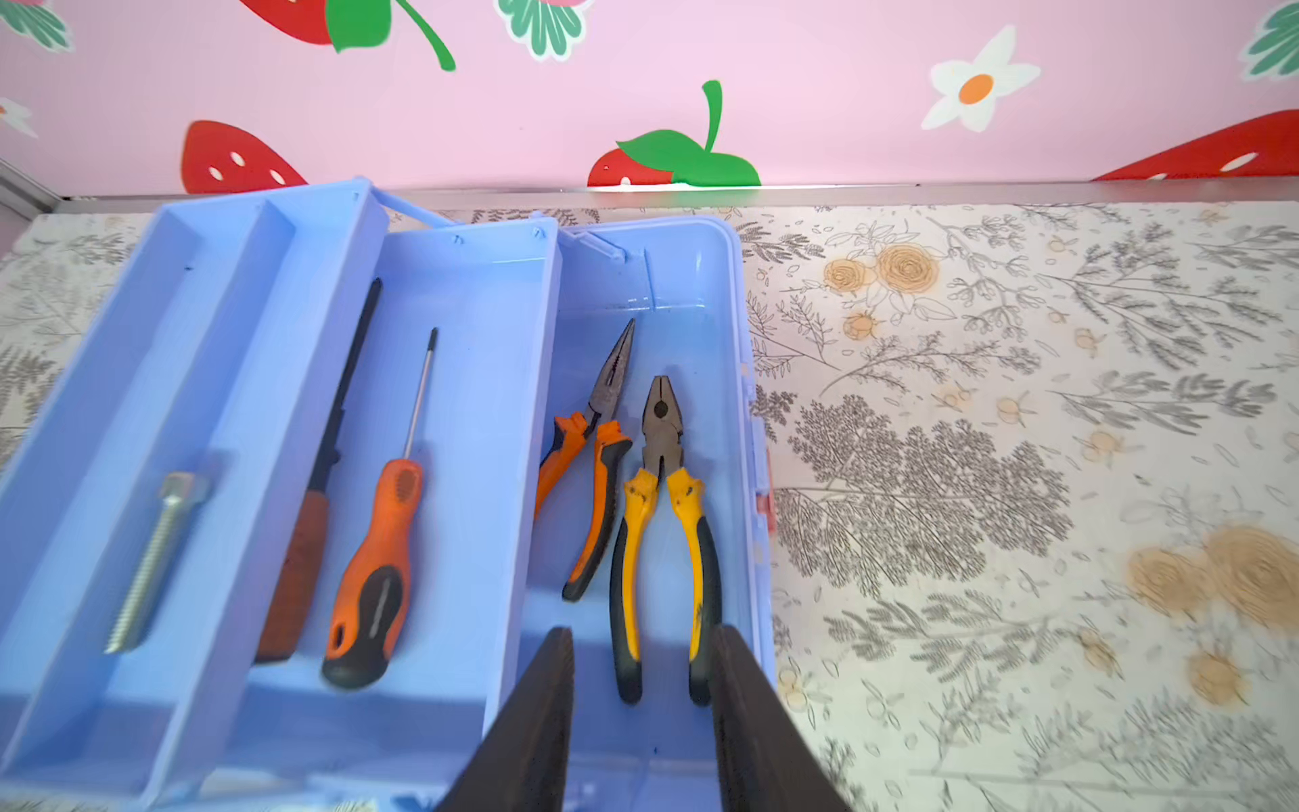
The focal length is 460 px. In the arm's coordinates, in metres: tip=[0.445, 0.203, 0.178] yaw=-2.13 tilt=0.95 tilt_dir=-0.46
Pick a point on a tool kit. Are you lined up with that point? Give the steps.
Tool kit: at (484, 337)
Where the gripper would land, going straight down: (681, 649)
Offset right in the image ≈ -0.095 m
Offset up in the image ≈ 0.140 m
Image right, in the arm's axes = (cos(yaw), sin(yaw)) = (cos(-2.13), sin(-2.13)) = (-0.531, -0.848)
Image up, in the arm's axes = (-sin(yaw), cos(yaw)) = (0.848, -0.531)
Move = offset right × image right + offset up × image up = -0.095 × (-0.531, -0.848) + 0.140 × (0.848, -0.531) = (0.169, 0.006) m
Goal = tip + move = (0.445, 0.203) + (0.169, 0.006) = (0.614, 0.209) m
Length of the move = √(0.169² + 0.006²) = 0.169 m
Lined up (within 0.02 m)? 0.169 ≥ 0.02, so no
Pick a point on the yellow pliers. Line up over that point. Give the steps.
Yellow pliers: at (688, 509)
Where the gripper would land, going straight down: (681, 649)
Offset right in the image ≈ 0.008 m
Offset up in the image ≈ 0.064 m
Image right, in the arm's axes = (cos(yaw), sin(yaw)) = (cos(-2.13), sin(-2.13)) = (-0.531, -0.848)
Image up, in the arm's axes = (-sin(yaw), cos(yaw)) = (0.848, -0.531)
Move = offset right × image right + offset up × image up = 0.008 × (-0.531, -0.848) + 0.064 × (0.848, -0.531) = (0.050, -0.041) m
Goal = tip + move = (0.445, 0.203) + (0.050, -0.041) = (0.495, 0.162) m
Length of the move = √(0.050² + (-0.041)²) = 0.065 m
Lined up before the move (within 0.02 m)? 0.065 ≥ 0.02, so no
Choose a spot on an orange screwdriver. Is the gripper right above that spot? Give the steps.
Orange screwdriver: at (379, 555)
Where the gripper would land, going straight down: (681, 649)
Offset right in the image ≈ -0.115 m
Offset up in the image ≈ 0.033 m
Image right, in the arm's axes = (cos(yaw), sin(yaw)) = (cos(-2.13), sin(-2.13)) = (-0.531, -0.848)
Image up, in the arm's axes = (-sin(yaw), cos(yaw)) = (0.848, -0.531)
Move = offset right × image right + offset up × image up = -0.115 × (-0.531, -0.848) + 0.033 × (0.848, -0.531) = (0.089, 0.080) m
Goal = tip + move = (0.445, 0.203) + (0.089, 0.080) = (0.534, 0.283) m
Length of the move = √(0.089² + 0.080²) = 0.120 m
Lined up (within 0.02 m)? 0.120 ≥ 0.02, so no
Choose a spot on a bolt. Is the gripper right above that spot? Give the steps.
Bolt: at (157, 555)
Where the gripper would land, going straight down: (681, 649)
Offset right in the image ≈ -0.195 m
Offset up in the image ≈ 0.033 m
Image right, in the arm's axes = (cos(yaw), sin(yaw)) = (cos(-2.13), sin(-2.13)) = (-0.531, -0.848)
Image up, in the arm's axes = (-sin(yaw), cos(yaw)) = (0.848, -0.531)
Move = offset right × image right + offset up × image up = -0.195 × (-0.531, -0.848) + 0.033 × (0.848, -0.531) = (0.132, 0.148) m
Goal = tip + move = (0.445, 0.203) + (0.132, 0.148) = (0.577, 0.351) m
Length of the move = √(0.132² + 0.148²) = 0.198 m
Lined up (within 0.02 m)? 0.198 ≥ 0.02, so no
